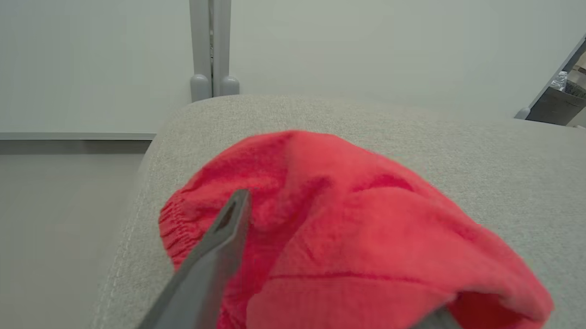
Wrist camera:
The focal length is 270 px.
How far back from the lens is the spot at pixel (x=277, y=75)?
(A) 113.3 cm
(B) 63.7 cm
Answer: B
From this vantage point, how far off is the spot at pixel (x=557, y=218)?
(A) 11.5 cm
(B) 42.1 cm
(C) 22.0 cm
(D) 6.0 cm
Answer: C
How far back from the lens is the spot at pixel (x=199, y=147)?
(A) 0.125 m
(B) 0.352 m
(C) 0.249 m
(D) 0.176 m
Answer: C
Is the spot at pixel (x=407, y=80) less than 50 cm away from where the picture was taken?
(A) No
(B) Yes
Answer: A
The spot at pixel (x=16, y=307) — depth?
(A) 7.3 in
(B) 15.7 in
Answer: B
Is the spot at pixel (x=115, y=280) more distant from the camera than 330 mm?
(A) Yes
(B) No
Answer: B
